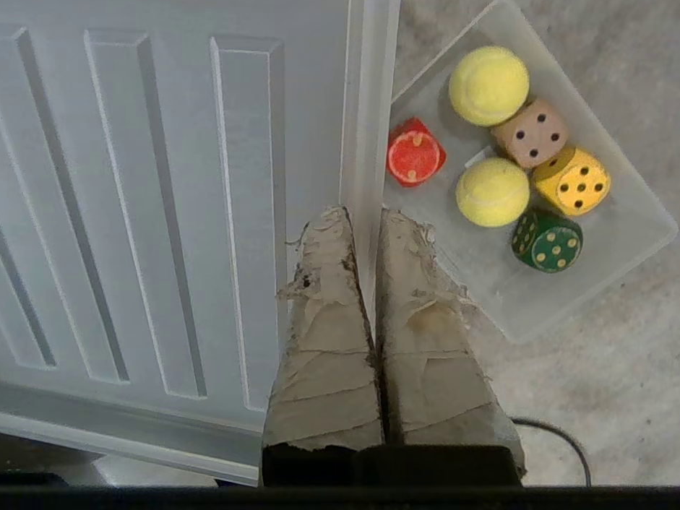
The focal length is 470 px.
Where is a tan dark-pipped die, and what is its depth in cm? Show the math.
Location: (530, 132)
Edges: (518, 113), (548, 158)
Size in the image = sqrt((548 - 518)^2 + (158 - 113)^2) = 54 px
Physical size: about 5.0 cm
Distance = focal length * physical size / size in the image = 470 * 5.0 / 54 = 43.5 cm
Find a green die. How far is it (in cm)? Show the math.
Location: (547, 240)
Edges: (535, 269), (559, 215)
Size in the image = sqrt((559 - 535)^2 + (269 - 215)^2) = 59 px
Physical size: about 5.6 cm
Distance = focal length * physical size / size in the image = 470 * 5.6 / 59 = 44.6 cm
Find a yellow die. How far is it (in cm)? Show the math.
Location: (573, 180)
Edges: (555, 156), (590, 209)
Size in the image = sqrt((590 - 555)^2 + (209 - 156)^2) = 64 px
Physical size: about 5.9 cm
Distance = focal length * physical size / size in the image = 470 * 5.9 / 64 = 43.3 cm
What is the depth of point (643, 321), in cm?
53.4
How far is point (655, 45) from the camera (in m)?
0.422
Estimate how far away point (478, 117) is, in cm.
40.2
